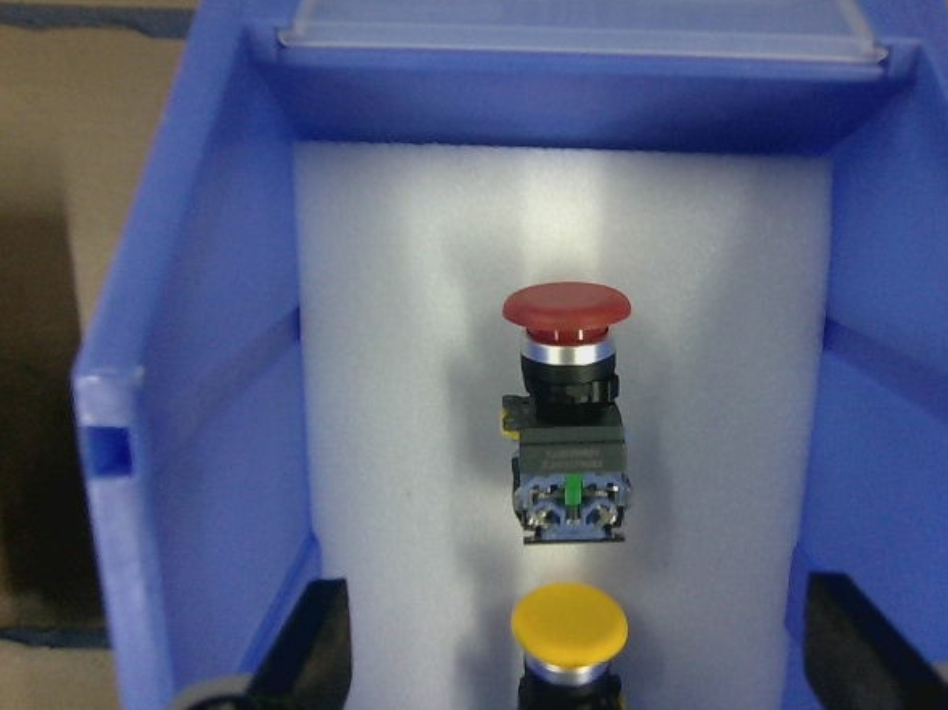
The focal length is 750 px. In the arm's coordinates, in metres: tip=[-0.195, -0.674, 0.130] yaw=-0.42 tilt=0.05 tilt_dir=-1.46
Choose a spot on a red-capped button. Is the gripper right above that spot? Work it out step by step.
Red-capped button: at (570, 311)
Spot straight below the gripper: (552, 485)
Gap right in the image ≈ 0.006 m
Gap up in the image ≈ 0.052 m
Image right, in the arm's axes = (cos(yaw), sin(yaw)) = (cos(-0.42), sin(-0.42)) = (0.913, -0.408)
Image up, in the arm's axes = (-sin(yaw), cos(yaw)) = (0.408, 0.913)
Move = gap right · image right + gap up · image up = 0.006 · (0.913, -0.408) + 0.052 · (0.408, 0.913) = (0.027, 0.045) m
Target = tip + move = (-0.195, -0.674) + (0.027, 0.045) = (-0.168, -0.629) m
Distance to move = √(0.027² + 0.045²) = 0.052 m
Lined up (within 0.02 m)? 0.052 ≥ 0.02, so no
